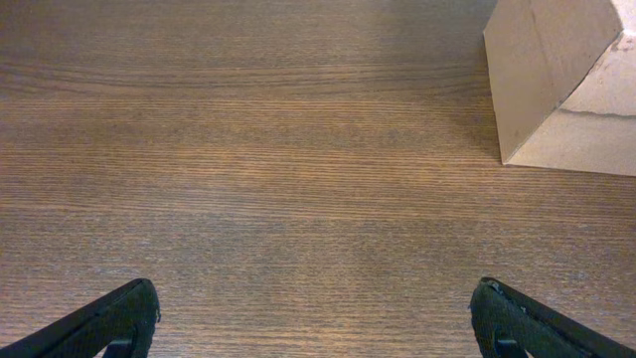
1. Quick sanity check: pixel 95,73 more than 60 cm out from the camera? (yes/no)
no
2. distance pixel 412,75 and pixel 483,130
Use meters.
I get 0.070 m.
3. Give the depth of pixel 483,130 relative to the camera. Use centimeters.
That's 22.7 cm.
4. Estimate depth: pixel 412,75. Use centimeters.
The depth is 25.5 cm.
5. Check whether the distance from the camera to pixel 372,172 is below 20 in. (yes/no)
yes
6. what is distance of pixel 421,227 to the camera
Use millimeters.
The camera is 196 mm from pixel 421,227.
